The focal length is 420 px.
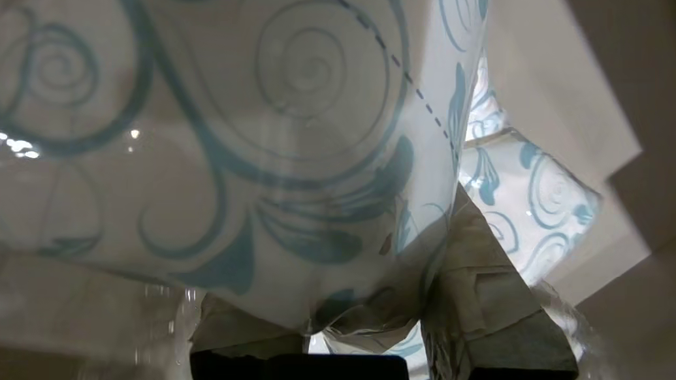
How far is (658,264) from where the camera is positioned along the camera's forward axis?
0.304m

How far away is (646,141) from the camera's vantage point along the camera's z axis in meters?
0.238

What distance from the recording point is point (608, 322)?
30.9cm

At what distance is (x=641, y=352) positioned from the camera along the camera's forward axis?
29.0cm

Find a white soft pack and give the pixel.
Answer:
(196, 112)

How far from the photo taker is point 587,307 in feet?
1.049

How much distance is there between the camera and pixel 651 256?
30.9 centimetres

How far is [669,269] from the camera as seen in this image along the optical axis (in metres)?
0.299

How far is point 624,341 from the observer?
0.979 feet
